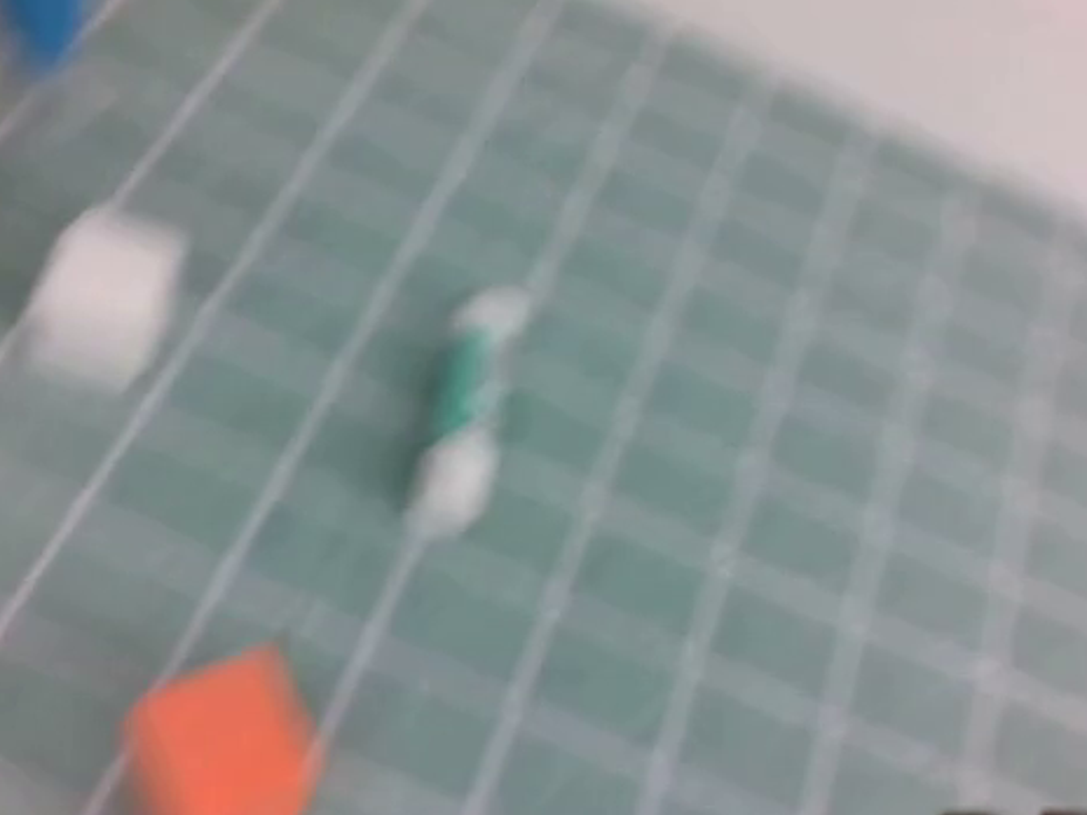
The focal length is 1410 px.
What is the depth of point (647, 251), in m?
0.557
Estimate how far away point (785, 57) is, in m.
0.628
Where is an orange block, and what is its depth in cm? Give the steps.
Location: (223, 764)
Edge pixels: (143, 794), (310, 731)
Size in pixels = √((310 − 143)² + (794 − 731)²) = 178 px
True size ≈ 4.6 cm
Distance = focal length × true size ÷ size in pixels = 1410 × 4.6 ÷ 178 = 36.4 cm
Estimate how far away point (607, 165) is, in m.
0.577
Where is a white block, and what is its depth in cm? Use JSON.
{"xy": [104, 293], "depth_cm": 44.1}
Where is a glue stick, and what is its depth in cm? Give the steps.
Location: (453, 481)
Edge pixels: (437, 404), (499, 419)
Size in pixels = √((499 − 437)² + (419 − 404)²) = 64 px
True size ≈ 2.1 cm
Distance = focal length × true size ÷ size in pixels = 1410 × 2.1 ÷ 64 = 46.3 cm
